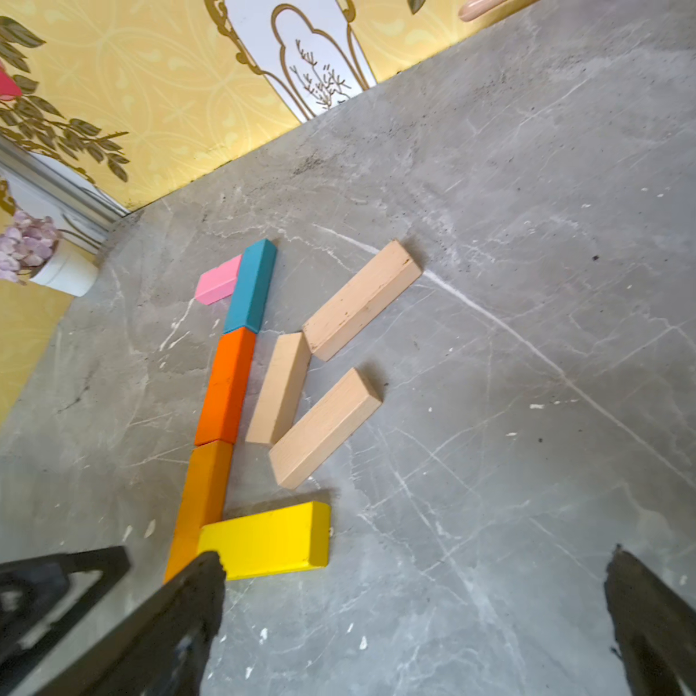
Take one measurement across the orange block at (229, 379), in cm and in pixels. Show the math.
Real size ≈ 8.8 cm
Edges: (215, 440), (242, 327)
Size in pixels = sqrt((242 - 215)^2 + (440 - 327)^2) = 116 px
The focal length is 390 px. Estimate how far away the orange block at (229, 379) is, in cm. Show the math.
Depth = focal length * real size / size in pixels = 390 * 8.8 / 116 = 29.6 cm
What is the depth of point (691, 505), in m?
0.148
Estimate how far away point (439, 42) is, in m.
0.413
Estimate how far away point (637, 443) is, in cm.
16.5
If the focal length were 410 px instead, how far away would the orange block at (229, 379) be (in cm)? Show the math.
Depth = focal length * real size / size in pixels = 410 * 8.8 / 116 = 31.1 cm
